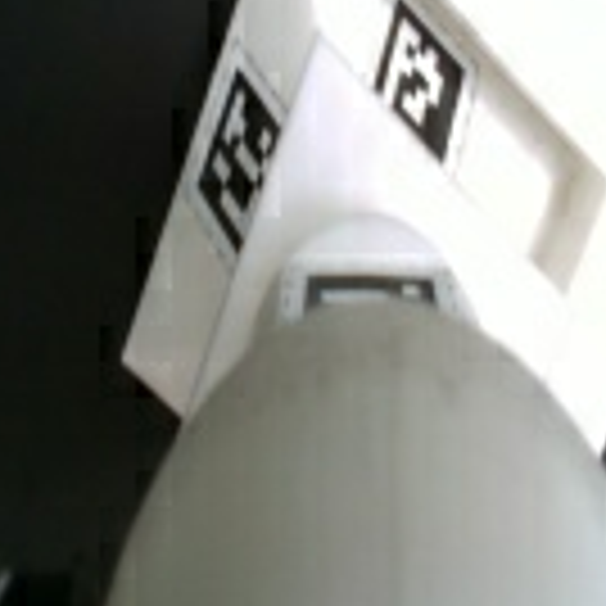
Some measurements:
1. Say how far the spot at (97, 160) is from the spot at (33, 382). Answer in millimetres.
39 millimetres.
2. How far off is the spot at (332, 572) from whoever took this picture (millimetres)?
61 millimetres.
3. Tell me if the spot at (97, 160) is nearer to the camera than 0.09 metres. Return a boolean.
False
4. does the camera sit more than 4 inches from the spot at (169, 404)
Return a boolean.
True
